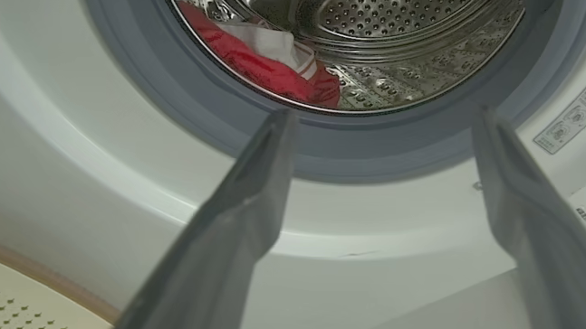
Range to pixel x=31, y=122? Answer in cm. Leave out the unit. 37.4
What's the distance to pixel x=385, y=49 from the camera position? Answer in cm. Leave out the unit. 69.6
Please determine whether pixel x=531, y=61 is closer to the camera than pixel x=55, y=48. Yes
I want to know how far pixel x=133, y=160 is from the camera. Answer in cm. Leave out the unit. 40.9
